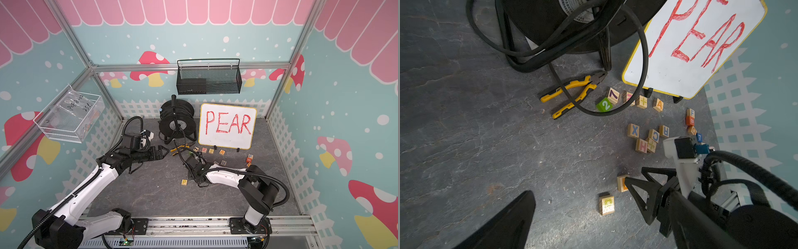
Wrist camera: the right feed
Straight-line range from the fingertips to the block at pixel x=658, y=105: 397 millimetres.
